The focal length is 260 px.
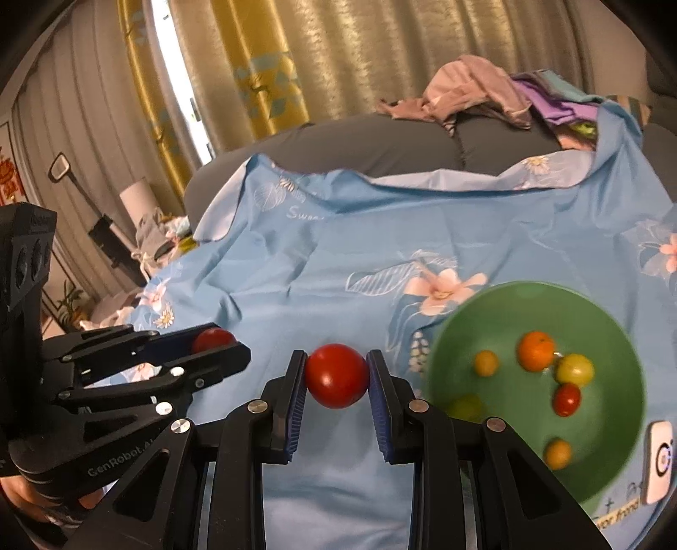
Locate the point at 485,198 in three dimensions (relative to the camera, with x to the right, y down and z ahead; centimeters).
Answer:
(31.4, -19.4, 46.3)

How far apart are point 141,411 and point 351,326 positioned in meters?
0.265

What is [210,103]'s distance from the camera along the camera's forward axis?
752 mm

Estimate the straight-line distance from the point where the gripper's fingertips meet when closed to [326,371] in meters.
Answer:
0.027

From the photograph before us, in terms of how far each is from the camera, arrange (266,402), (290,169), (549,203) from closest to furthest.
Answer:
(266,402), (549,203), (290,169)

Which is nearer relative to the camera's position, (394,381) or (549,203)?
(394,381)

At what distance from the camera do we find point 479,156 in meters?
0.456

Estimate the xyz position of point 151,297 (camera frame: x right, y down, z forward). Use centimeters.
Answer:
(-43.0, 1.5, 49.2)

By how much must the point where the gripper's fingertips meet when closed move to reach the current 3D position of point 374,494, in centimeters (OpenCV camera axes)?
(2.8, 12.5, 2.9)

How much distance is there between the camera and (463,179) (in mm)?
459

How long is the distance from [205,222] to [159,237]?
0.639 ft

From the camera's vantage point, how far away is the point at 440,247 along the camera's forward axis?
378 millimetres

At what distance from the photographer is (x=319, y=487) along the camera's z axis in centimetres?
18.0

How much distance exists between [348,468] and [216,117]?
45.69 inches

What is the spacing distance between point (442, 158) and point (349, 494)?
604 mm

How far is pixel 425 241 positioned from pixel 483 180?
21.0cm

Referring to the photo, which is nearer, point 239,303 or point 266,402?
point 266,402

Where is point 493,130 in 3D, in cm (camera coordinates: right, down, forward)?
(35.1, -35.9, 42.3)

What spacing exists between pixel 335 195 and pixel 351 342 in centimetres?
35.2

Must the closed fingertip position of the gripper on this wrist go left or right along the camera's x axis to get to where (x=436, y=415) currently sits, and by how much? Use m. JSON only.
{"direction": "right", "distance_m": 0.030}

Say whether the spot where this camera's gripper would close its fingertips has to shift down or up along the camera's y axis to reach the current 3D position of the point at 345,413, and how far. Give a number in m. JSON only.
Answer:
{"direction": "down", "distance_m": 0.084}

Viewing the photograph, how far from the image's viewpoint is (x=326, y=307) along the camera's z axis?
34.7 centimetres

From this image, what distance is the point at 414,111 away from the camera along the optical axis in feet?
1.607

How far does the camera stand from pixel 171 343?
5.16 inches

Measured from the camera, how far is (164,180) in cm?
102.2

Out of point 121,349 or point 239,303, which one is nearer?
point 121,349

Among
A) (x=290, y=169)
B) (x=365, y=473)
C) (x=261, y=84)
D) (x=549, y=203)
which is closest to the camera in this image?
(x=365, y=473)
